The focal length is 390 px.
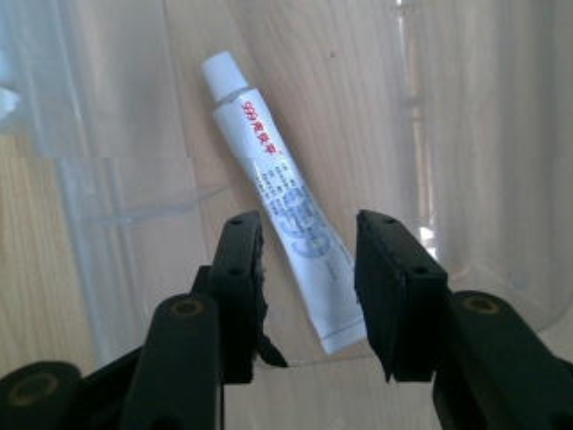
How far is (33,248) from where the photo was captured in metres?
0.178

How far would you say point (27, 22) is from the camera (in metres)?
0.164

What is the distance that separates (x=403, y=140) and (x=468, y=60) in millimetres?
44

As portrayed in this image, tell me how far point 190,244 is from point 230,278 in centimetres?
11.3

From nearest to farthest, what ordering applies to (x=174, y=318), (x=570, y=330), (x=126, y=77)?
(x=174, y=318) → (x=126, y=77) → (x=570, y=330)

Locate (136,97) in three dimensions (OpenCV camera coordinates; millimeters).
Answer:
(-66, -52, 170)

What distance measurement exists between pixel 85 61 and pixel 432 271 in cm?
16.7

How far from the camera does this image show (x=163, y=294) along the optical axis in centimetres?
18.5

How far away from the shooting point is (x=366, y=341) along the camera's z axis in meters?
0.192

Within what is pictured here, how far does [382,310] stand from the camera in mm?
83

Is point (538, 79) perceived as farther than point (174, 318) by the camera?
Yes

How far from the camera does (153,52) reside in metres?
0.167

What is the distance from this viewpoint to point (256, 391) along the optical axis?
19.4 centimetres

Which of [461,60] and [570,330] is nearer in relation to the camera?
[461,60]

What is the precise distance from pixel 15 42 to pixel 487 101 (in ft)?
0.687

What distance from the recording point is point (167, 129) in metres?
0.173

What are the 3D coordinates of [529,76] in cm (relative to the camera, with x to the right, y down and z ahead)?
(10.8, -6.2, 17.4)
